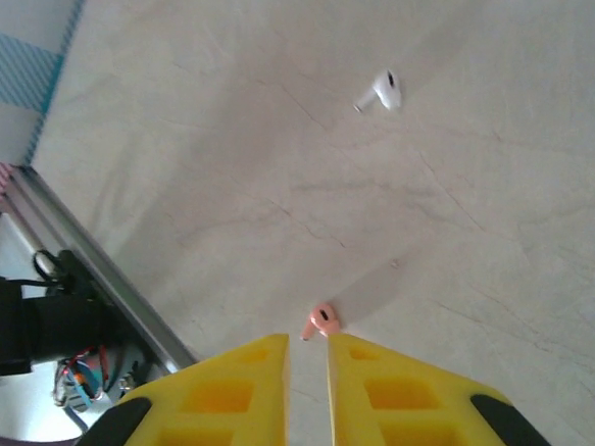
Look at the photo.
Question: Find: distance between gripper tips and the white earbud seen at (384,89). (in m) Digits only.
Answer: 0.196

